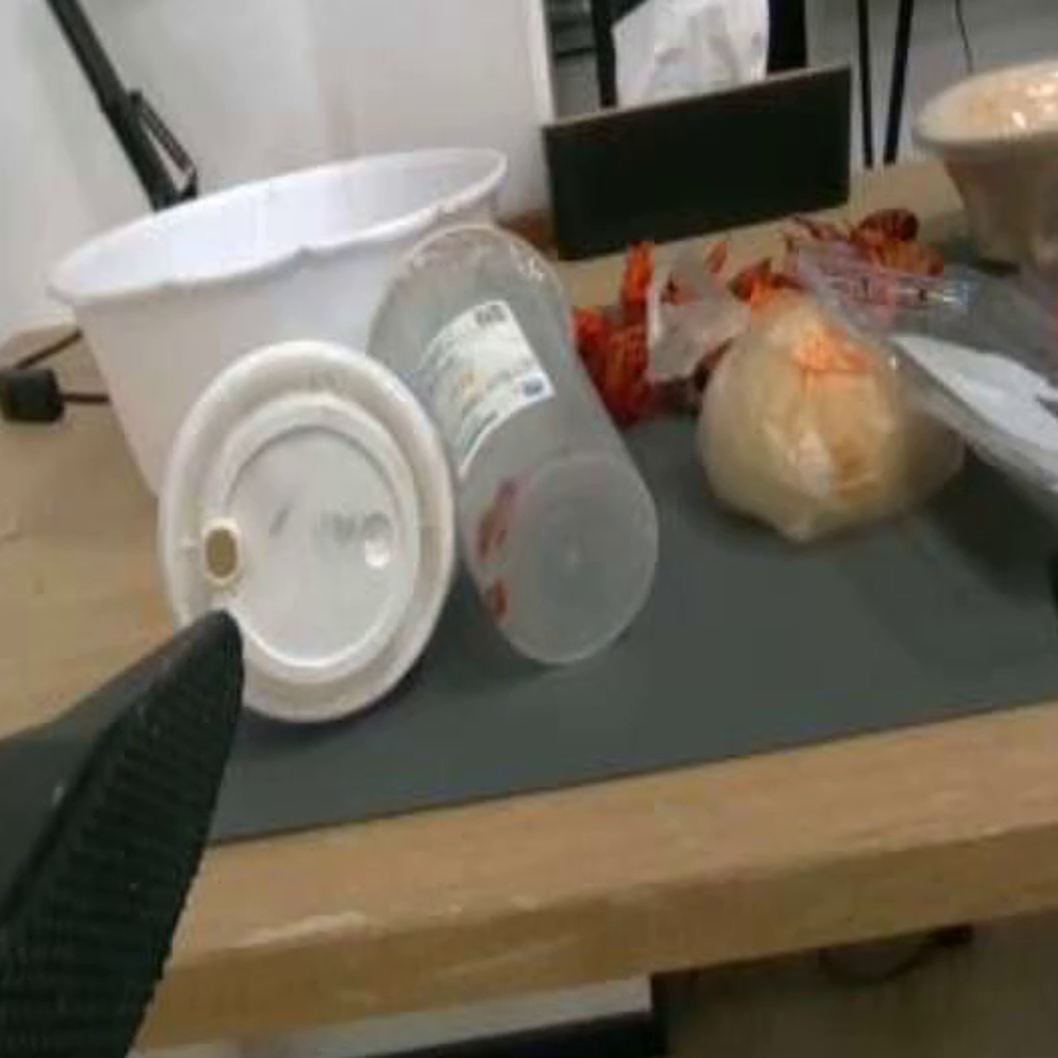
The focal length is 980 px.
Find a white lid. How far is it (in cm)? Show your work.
Location: (308, 526)
Edges: (159, 531), (452, 531)
Span in pixels = 452 − 159 = 293 px
Real span ≈ 8.7 cm
Distance from the camera = focal length × real span / span in pixels = 980 × 8.7 / 293 = 29.1 cm
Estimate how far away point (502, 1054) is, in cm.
114.0
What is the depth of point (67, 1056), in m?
0.084
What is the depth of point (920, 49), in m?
2.802
